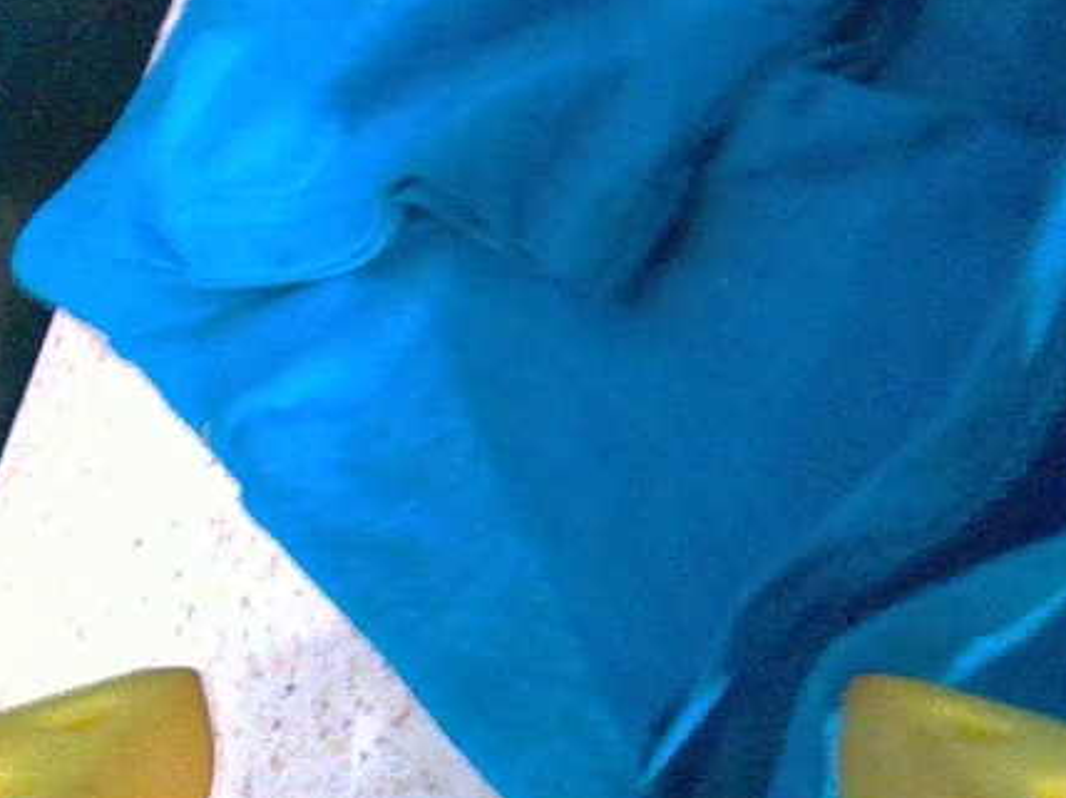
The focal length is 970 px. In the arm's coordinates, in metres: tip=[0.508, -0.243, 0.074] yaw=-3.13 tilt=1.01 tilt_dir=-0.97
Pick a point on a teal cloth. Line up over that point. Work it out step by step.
Teal cloth: pixel (699, 229)
Spot straight below the gripper: (774, 718)
Offset right in the picture ≈ -0.003 m
Offset up in the picture ≈ 0.071 m
Picture right, in the arm's axes = (cos(yaw), sin(yaw)) = (cos(-3.13), sin(-3.13)) = (-1.000, -0.012)
Picture up, in the arm's axes = (-sin(yaw), cos(yaw)) = (0.012, -1.000)
Move = offset right × picture right + offset up × picture up = -0.003 × (-1.000, -0.012) + 0.071 × (0.012, -1.000) = (0.004, -0.071) m
Target = tip + move = (0.508, -0.243) + (0.004, -0.071) = (0.512, -0.314) m
Distance to move = √(0.004² + (-0.071)²) = 0.071 m
Already lined up (within 0.02 m)? 0.071 ≥ 0.02, so no
